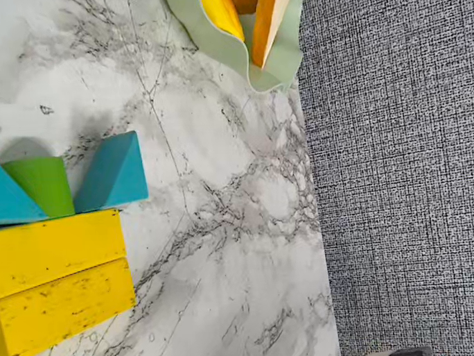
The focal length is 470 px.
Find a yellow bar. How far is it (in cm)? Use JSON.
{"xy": [55, 311], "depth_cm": 23.7}
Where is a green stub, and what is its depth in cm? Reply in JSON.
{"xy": [41, 175], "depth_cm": 23.4}
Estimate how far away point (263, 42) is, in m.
0.41
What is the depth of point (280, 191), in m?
0.55
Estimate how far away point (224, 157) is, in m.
0.44
